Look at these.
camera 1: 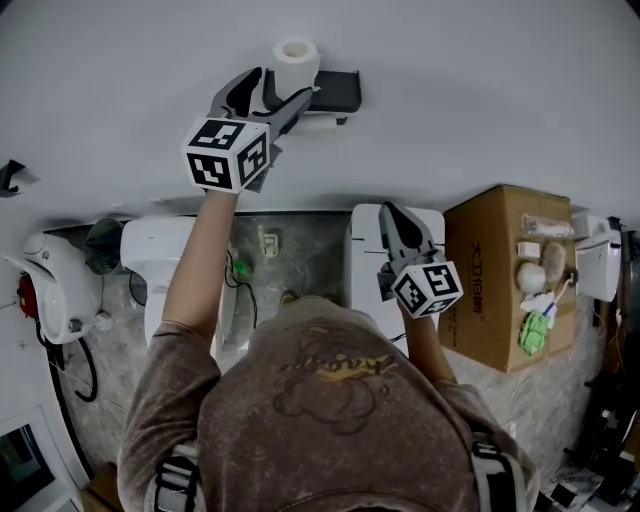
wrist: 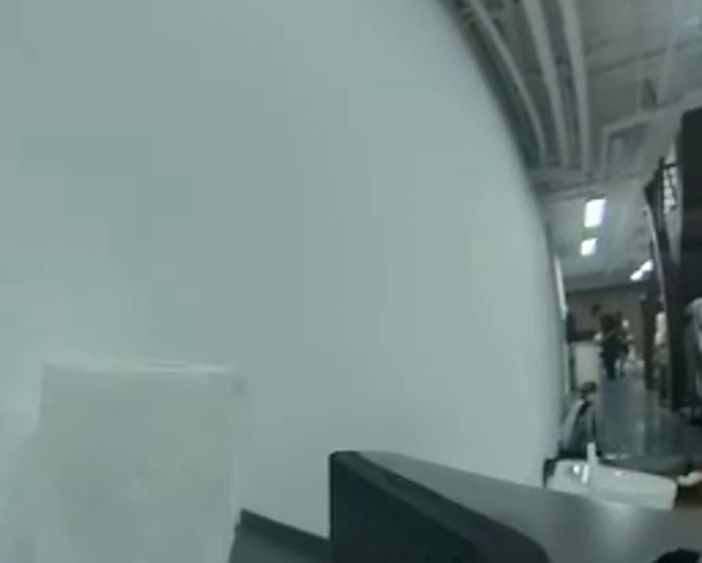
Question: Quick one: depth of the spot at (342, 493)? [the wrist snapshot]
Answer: 8.5 cm

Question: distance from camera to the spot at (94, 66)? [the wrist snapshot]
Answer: 16.7 cm

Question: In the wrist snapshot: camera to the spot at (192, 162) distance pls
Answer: 22.3 cm

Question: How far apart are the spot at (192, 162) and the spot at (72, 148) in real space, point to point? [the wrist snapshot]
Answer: 7.9 cm

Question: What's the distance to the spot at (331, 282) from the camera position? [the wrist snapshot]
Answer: 34.7 cm

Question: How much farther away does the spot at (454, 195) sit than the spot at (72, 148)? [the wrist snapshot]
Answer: 66.8 cm

